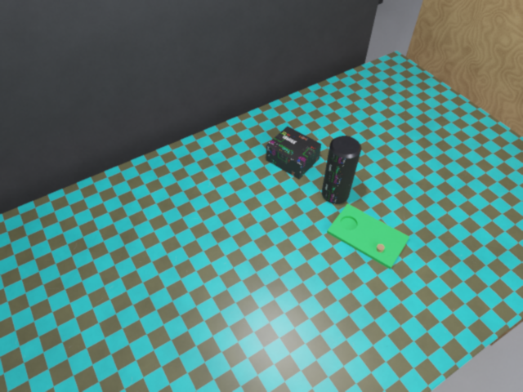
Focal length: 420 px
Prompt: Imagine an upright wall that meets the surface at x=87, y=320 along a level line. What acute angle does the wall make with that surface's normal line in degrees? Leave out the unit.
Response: 0

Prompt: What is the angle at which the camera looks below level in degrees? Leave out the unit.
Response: 52

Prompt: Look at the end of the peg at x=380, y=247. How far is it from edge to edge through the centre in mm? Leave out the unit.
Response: 12

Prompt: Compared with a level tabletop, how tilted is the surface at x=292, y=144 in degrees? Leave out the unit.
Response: 0

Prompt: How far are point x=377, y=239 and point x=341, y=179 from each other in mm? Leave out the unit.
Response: 124

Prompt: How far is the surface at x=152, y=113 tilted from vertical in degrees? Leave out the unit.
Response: 0

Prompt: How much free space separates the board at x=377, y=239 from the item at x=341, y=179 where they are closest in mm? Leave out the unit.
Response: 7

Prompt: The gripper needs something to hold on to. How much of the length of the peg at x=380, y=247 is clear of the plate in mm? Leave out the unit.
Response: 8

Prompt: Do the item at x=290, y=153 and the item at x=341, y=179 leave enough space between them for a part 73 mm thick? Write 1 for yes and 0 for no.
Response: 0

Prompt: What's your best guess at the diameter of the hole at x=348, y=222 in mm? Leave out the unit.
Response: 31

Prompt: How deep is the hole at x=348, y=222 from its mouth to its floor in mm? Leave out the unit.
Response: 6

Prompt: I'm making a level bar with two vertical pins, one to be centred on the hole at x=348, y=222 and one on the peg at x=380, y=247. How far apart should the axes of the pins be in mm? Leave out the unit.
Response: 72

